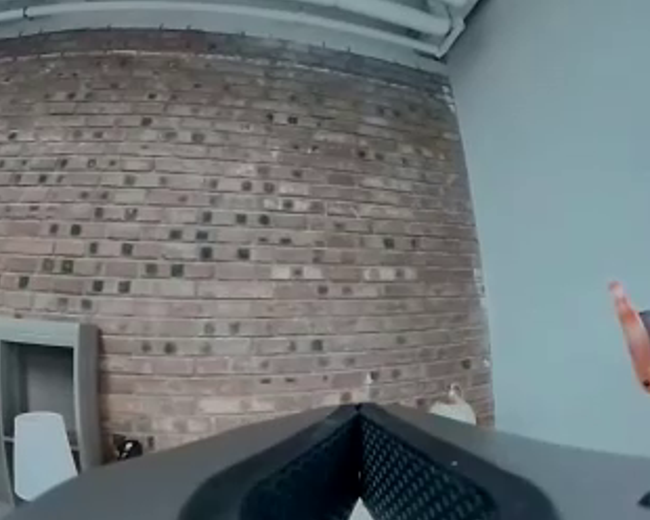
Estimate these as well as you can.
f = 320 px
far object pixel [512, 277] vs pixel [598, 336]: Pixel [512, 277].
far object pixel [208, 57] vs pixel [470, 412]: Pixel [208, 57].
far object pixel [502, 149] vs pixel [613, 225]: Pixel [502, 149].
pixel [443, 380] range from camera: 42 inches.
